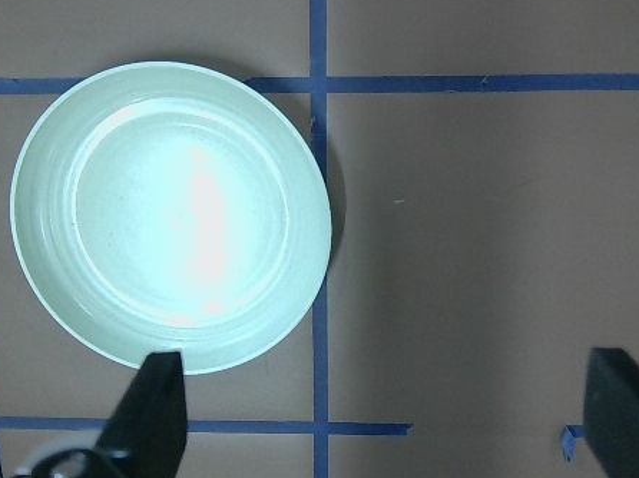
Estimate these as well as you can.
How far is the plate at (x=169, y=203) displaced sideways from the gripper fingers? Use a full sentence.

The sideways correction needed to align the end effector with the plate at (x=169, y=203) is 0.122 m to the left.

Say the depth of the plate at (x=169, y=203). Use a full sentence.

The distance from the camera to the plate at (x=169, y=203) comes out to 0.423 m.

